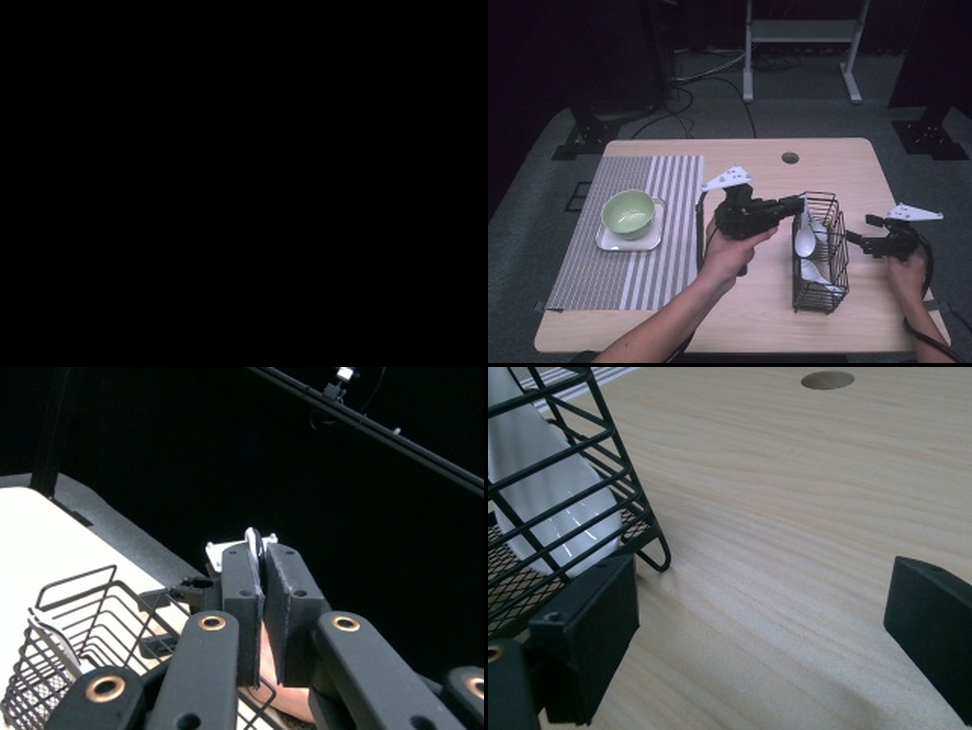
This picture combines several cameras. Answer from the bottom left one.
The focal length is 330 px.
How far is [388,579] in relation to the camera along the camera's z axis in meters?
1.154

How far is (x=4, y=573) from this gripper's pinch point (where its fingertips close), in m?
0.393

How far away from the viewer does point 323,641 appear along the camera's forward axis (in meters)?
0.070

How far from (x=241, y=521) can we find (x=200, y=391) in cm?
51.4

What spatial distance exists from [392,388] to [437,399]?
130 mm

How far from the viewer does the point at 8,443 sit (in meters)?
1.297

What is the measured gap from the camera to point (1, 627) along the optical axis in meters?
0.322

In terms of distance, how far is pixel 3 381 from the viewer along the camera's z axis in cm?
116.9

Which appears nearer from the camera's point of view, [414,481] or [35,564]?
[35,564]

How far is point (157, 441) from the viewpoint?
135.6 centimetres

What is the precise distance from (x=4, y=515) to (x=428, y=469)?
107.1 centimetres

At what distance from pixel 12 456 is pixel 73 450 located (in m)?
0.271

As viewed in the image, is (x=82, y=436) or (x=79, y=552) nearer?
(x=79, y=552)

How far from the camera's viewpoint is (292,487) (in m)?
1.193

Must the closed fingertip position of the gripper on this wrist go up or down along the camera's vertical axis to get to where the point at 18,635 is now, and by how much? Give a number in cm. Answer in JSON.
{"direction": "down", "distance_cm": 8.2}

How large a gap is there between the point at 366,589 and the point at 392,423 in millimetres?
561

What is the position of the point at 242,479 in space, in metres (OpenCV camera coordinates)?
(0.001, -0.263, 1.260)

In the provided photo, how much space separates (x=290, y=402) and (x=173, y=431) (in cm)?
49.0

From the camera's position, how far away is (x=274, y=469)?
1.197 m

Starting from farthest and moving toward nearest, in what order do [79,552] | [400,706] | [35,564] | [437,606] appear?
[437,606] → [79,552] → [35,564] → [400,706]

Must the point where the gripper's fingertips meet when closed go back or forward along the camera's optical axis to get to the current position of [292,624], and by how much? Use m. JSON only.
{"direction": "back", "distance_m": 0.034}

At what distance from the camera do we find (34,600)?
0.368 meters

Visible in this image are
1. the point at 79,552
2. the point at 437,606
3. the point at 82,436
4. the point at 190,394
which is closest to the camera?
the point at 79,552

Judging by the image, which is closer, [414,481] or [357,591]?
[414,481]

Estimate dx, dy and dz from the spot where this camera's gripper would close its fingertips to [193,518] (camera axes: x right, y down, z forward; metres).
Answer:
(-0.217, -0.134, 1.294)

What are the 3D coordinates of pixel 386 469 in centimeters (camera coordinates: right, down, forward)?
(45.5, -25.1, 105.3)

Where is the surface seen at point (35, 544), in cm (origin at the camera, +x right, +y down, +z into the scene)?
(-28.8, -0.5, 44.4)
